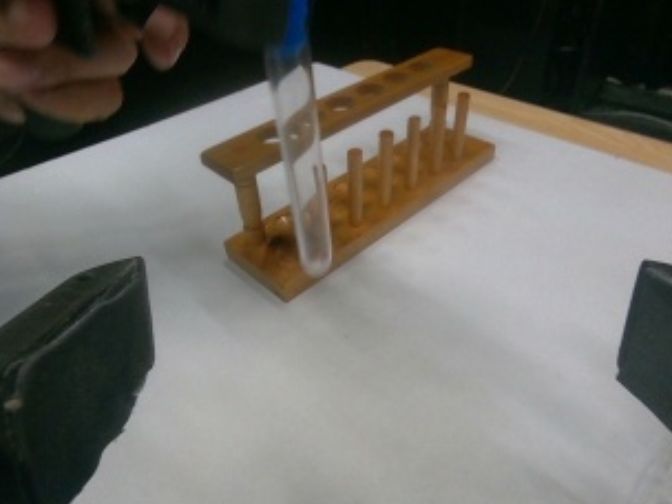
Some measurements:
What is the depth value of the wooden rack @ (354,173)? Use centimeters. Looks like 31 cm.
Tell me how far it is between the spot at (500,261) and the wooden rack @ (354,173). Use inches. I get 5 in.
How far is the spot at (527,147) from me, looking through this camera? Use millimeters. Its depth is about 439 mm.
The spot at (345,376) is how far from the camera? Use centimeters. It's roughly 26 cm from the lens.
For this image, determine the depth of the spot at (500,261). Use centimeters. It's 32 cm away.
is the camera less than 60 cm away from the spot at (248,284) yes
